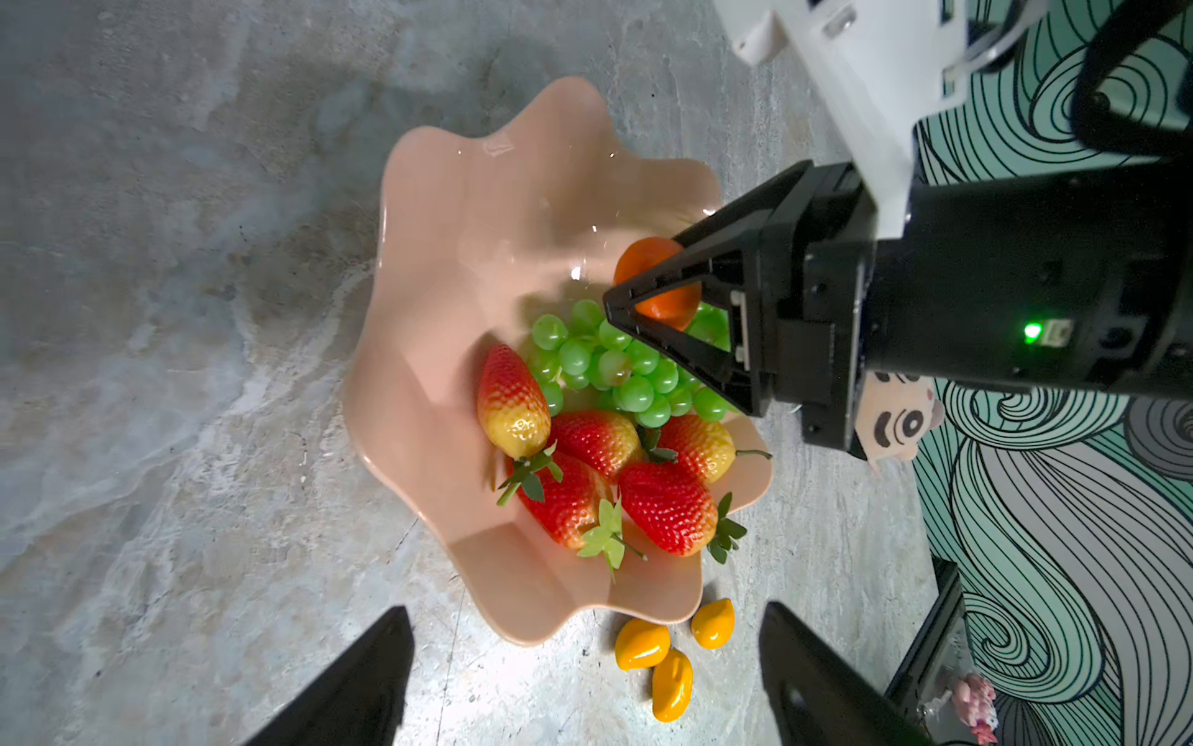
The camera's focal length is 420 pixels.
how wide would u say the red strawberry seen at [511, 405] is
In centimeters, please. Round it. 3 centimeters
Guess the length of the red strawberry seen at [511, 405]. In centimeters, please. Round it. 5 centimeters
